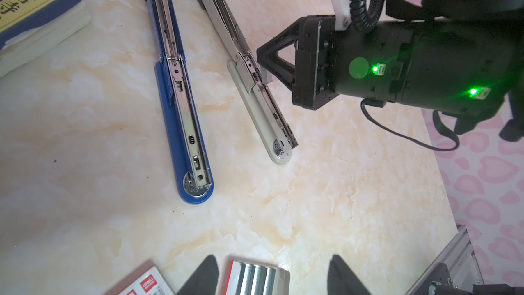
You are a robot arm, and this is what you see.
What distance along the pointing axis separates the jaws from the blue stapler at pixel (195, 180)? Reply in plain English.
About 100 millimeters along the axis.
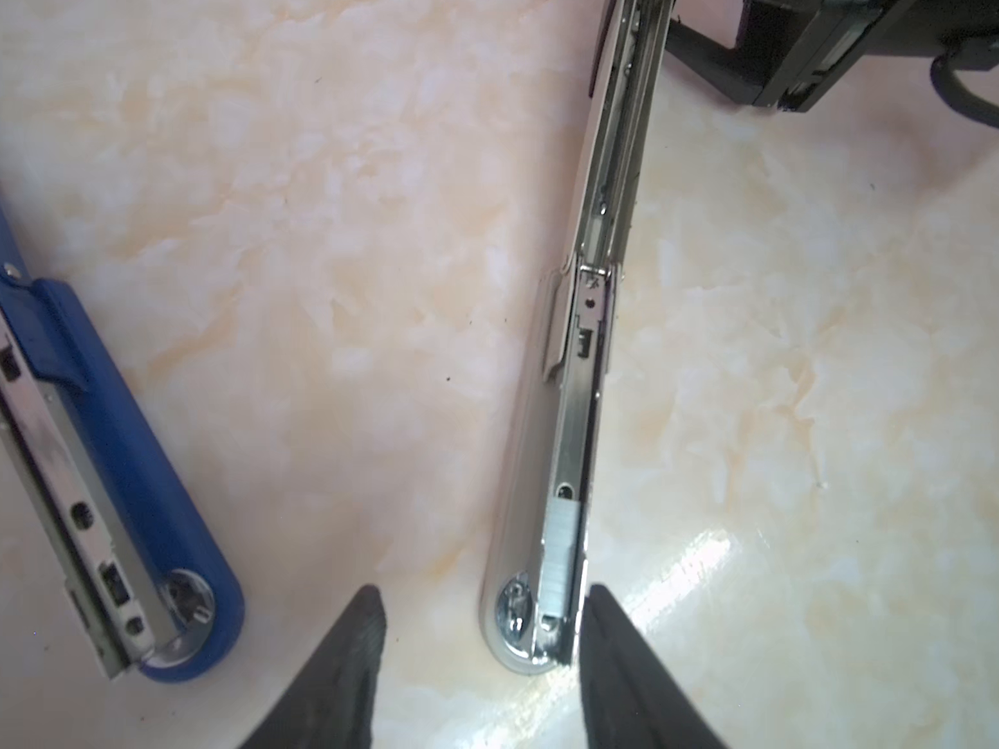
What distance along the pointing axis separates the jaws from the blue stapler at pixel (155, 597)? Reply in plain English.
About 31 millimeters along the axis.
